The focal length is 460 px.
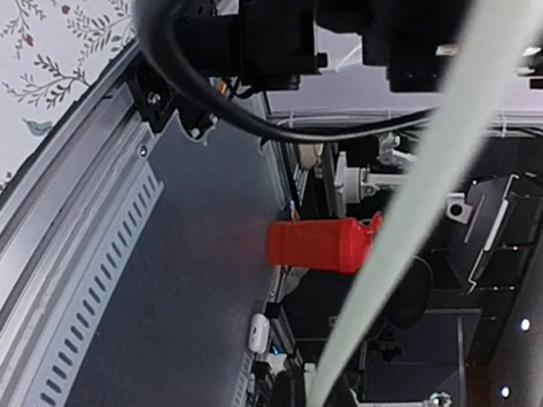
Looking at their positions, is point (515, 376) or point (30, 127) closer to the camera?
point (30, 127)

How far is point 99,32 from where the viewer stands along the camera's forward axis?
0.317 metres

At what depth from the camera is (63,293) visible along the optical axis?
289 mm

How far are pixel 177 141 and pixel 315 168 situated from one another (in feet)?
2.578

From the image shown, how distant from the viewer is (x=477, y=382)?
509.3 cm

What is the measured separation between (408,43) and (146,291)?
1.085ft

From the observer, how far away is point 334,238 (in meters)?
0.720

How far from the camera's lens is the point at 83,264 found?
1.022 ft

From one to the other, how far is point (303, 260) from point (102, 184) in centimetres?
46.8

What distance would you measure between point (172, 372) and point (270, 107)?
0.451 metres

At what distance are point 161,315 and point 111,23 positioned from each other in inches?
10.41

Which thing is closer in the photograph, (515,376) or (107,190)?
(107,190)

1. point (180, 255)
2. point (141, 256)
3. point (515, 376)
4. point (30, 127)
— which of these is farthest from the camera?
point (515, 376)

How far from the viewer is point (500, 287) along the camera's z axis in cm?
502.8

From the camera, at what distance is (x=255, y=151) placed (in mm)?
687

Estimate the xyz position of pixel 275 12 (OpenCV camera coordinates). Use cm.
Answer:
(0.2, -16.6, 37.5)

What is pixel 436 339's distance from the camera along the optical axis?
3.515 metres

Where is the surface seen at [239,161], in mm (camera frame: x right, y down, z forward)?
(-44, -58, 624)

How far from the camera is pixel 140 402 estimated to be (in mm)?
373

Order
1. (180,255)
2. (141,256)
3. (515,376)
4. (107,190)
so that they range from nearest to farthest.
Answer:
(107,190) < (141,256) < (180,255) < (515,376)

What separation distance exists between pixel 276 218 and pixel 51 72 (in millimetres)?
568

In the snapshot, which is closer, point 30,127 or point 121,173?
point 30,127

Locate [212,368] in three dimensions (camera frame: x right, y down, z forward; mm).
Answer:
(-73, 200, 528)
